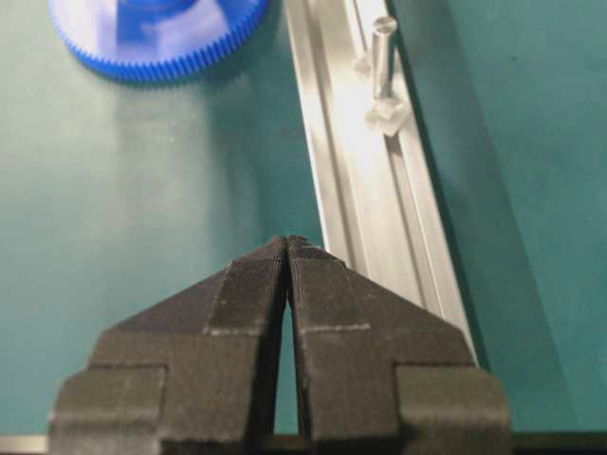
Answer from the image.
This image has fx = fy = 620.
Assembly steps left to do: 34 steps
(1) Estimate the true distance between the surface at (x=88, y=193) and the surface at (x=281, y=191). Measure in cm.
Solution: approximately 11.5 cm
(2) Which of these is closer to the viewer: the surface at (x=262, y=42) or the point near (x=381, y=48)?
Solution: the point near (x=381, y=48)
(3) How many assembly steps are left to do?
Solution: 34 steps
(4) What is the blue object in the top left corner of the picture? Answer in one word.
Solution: Gear
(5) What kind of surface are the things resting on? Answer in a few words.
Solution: A plain dark green surface
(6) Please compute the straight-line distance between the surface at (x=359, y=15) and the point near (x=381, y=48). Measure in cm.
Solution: approximately 8.8 cm
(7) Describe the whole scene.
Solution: A dark two-fingered gripper reaches in from the bottom of the picture over a green surface. A blue toothed wheel is partly in view at the top left, and a long silver metal rail with a small upright metal post runs down the right side.
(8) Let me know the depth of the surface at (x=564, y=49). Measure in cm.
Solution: approximately 36.8 cm
